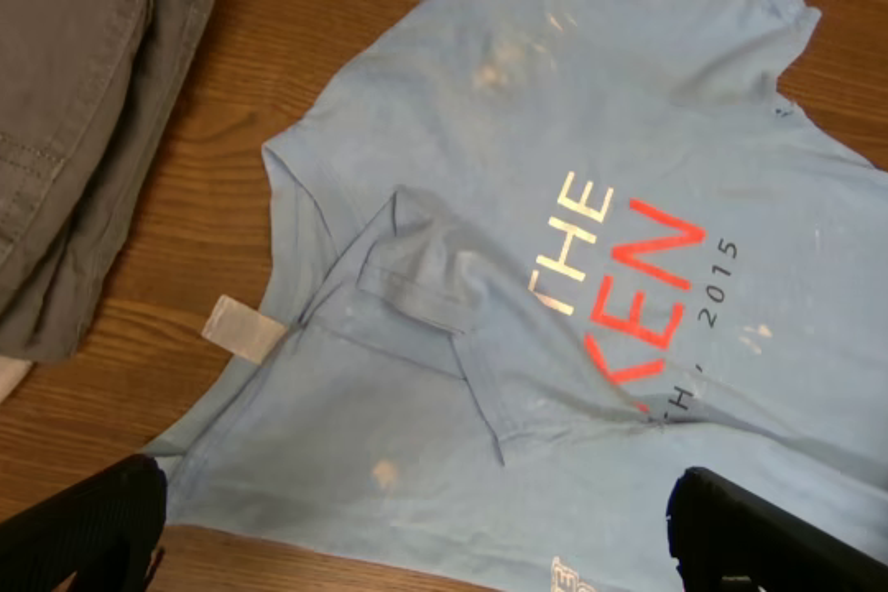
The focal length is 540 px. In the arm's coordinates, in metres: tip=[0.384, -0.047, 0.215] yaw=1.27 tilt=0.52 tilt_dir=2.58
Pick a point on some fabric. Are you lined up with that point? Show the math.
Fabric: pixel (592, 254)
Going straight down, the gripper lands at: (364, 372)
Gap right in the picture ≈ 0.142 m
Gap up in the picture ≈ 0.073 m
Picture right, in the arm's axes = (cos(yaw), sin(yaw)) = (cos(1.27), sin(1.27)) = (0.296, 0.955)
Picture up, in the arm's axes = (-sin(yaw), cos(yaw)) = (-0.955, 0.296)
Move = gap right × picture right + gap up × picture up = 0.142 × (0.296, 0.955) + 0.073 × (-0.955, 0.296) = (-0.028, 0.157) m
Target = tip + move = (0.384, -0.047) + (-0.028, 0.157) = (0.356, 0.110) m
Distance to move = √((-0.028)² + 0.157²) = 0.159 m
Lined up (within 0.02 m)? 0.159 ≥ 0.02, so no
